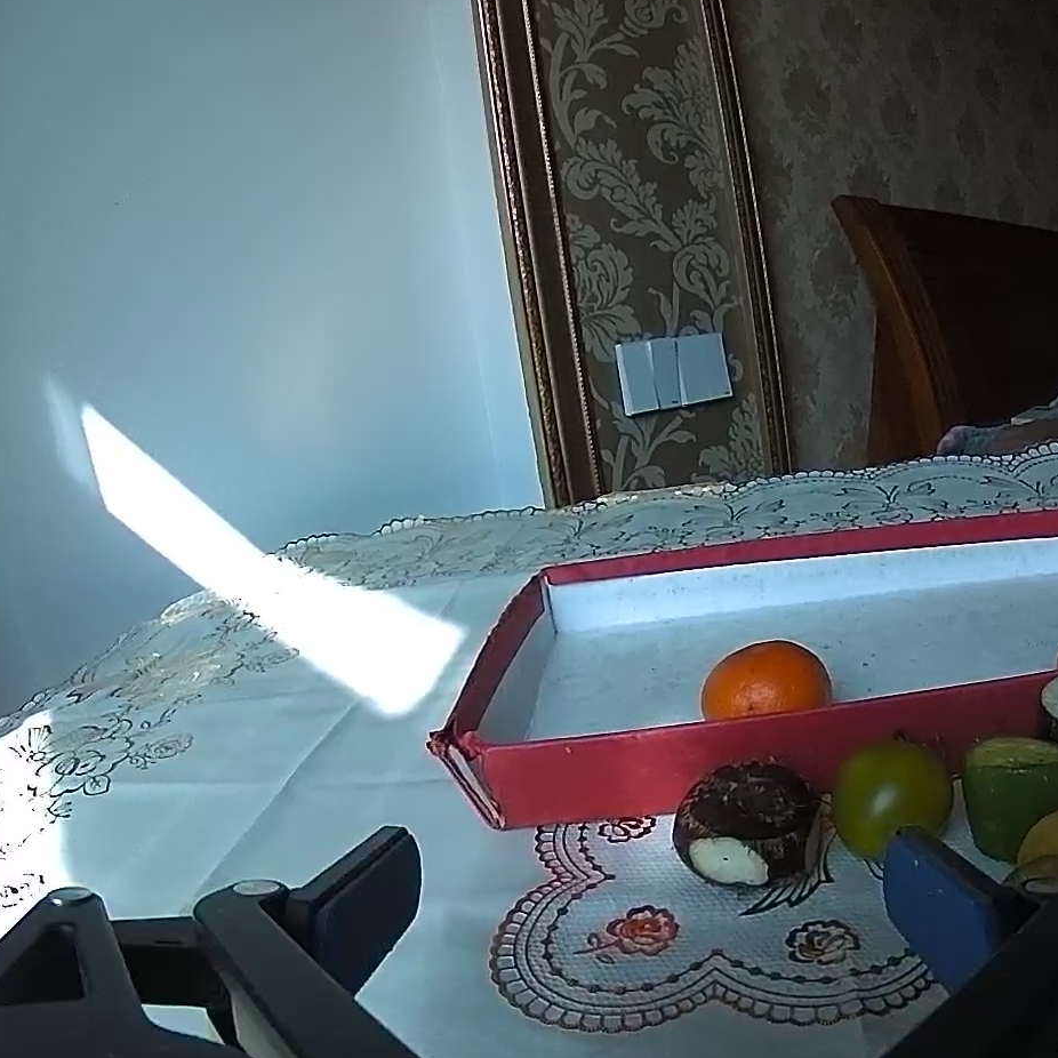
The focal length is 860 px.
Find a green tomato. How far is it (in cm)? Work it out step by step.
Location: (894, 783)
Edge pixels: (833, 821), (948, 769)
Size in pixels = sqrt((948 - 833)**2 + (821 - 769)**2) = 126 px
Actual size ~ 3.4 cm
Depth = focal length * actual size / size in pixels = 860 * 3.4 / 126 = 23.2 cm
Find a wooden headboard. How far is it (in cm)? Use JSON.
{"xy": [995, 313], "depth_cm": 140.9}
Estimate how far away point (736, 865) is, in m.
0.218
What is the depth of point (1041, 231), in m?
1.627
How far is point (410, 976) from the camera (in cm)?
20.2
